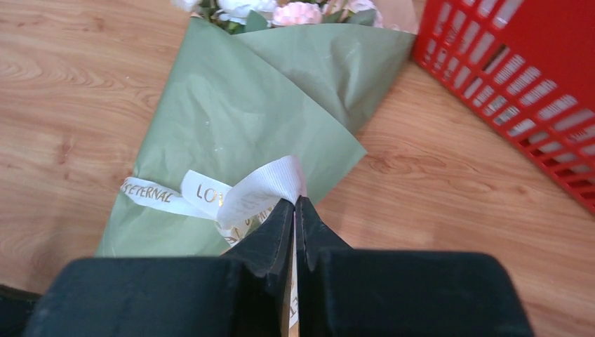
Check which of the point at x=53, y=107 and the point at x=575, y=75 is farther from the camera.
A. the point at x=575, y=75
B. the point at x=53, y=107
Answer: B.
Give me the depth of the point at x=436, y=103.
A. 34 centimetres
B. 73 centimetres
C. 156 centimetres
D. 332 centimetres
Answer: A.
What's the z-distance of the point at x=151, y=198 from the camera?
A. 42 centimetres
B. 66 centimetres
C. 17 centimetres
D. 27 centimetres
Answer: D.
distance from the point at x=151, y=198 to the point at x=436, y=103?
A. 6 centimetres
B. 18 centimetres
C. 32 centimetres
D. 10 centimetres
Answer: C.
What's the range from the camera to the point at x=280, y=15?
A. 31 centimetres
B. 18 centimetres
Answer: A.
Looking at this photo, would you say the point at x=270, y=133 is nearer to the camera than the point at x=102, y=88?
A. Yes
B. No
Answer: A.
